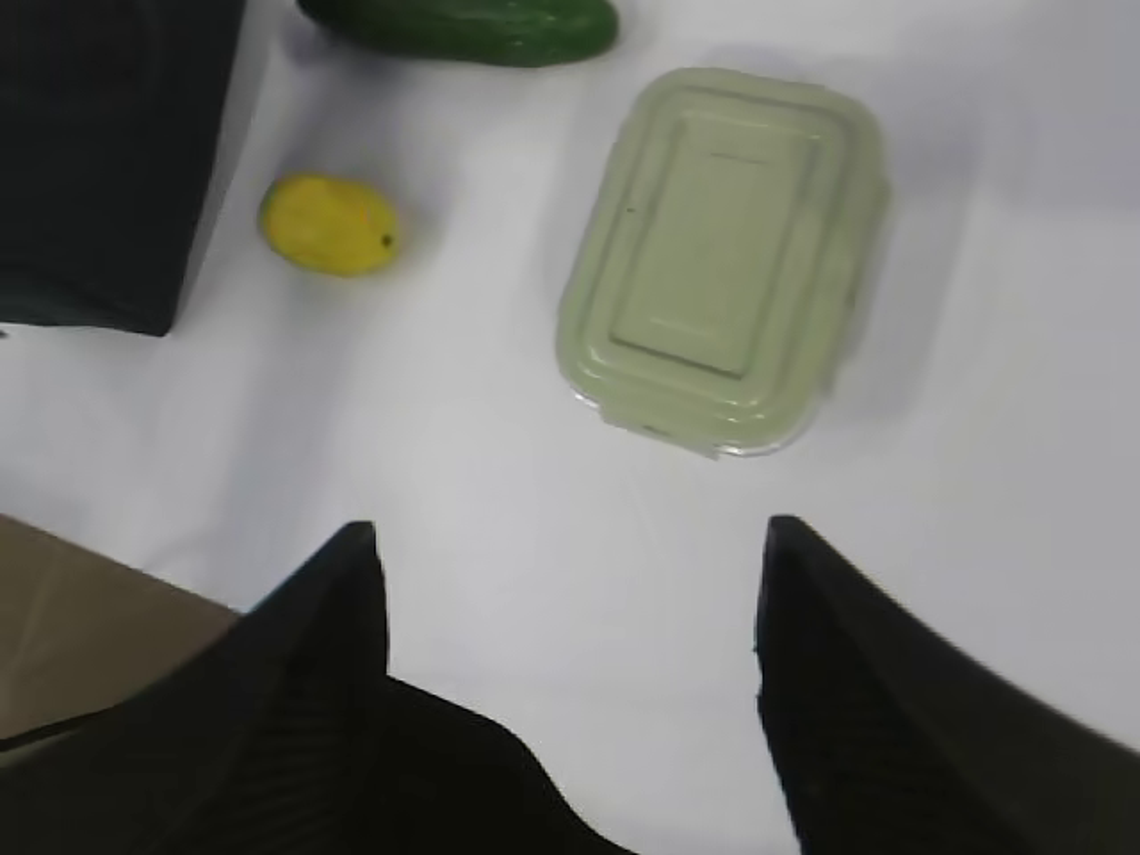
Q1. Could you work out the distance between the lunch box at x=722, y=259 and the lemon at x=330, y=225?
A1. The distance from the lunch box to the lemon is 18.0 centimeters.

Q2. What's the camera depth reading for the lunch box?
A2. Seen from the camera, the lunch box lies at a depth of 33.6 centimeters.

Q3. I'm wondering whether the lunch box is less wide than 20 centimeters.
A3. yes

